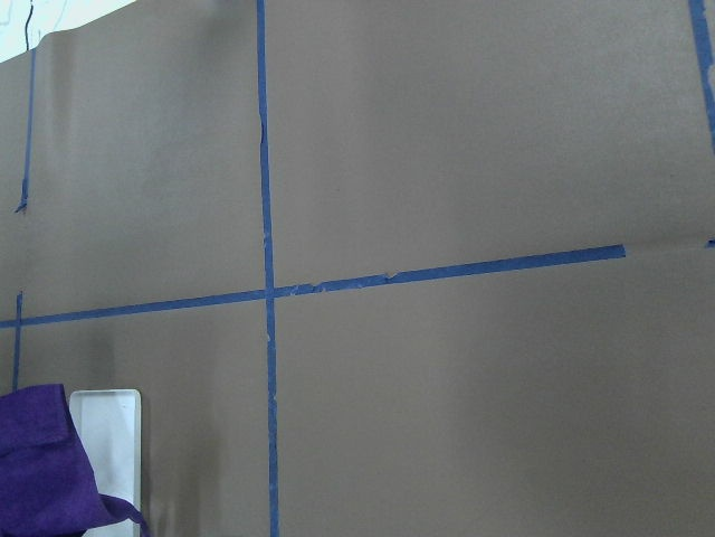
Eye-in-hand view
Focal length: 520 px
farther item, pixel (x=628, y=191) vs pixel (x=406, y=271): pixel (x=406, y=271)
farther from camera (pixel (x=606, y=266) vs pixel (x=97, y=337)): pixel (x=97, y=337)
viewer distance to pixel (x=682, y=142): 387 millimetres
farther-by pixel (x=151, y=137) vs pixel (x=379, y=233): 145 millimetres
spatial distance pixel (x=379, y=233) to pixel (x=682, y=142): 251 millimetres
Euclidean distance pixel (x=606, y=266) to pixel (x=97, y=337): 559 millimetres
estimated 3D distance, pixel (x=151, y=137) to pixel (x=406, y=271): 373 millimetres
